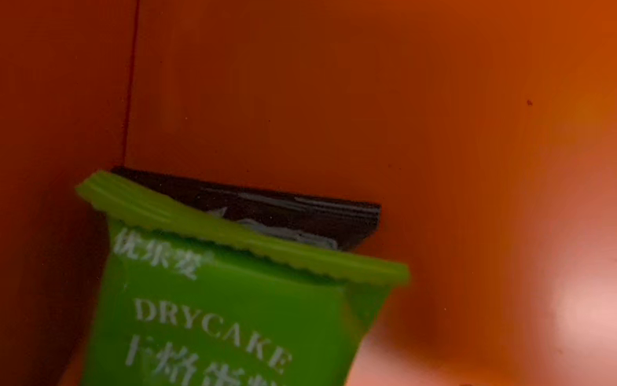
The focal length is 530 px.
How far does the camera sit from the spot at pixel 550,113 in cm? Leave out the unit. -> 9.9
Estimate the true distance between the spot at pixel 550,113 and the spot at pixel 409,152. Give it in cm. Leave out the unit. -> 2.5
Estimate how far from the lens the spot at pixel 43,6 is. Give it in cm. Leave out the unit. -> 7.3
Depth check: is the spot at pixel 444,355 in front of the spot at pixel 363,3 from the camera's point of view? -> no
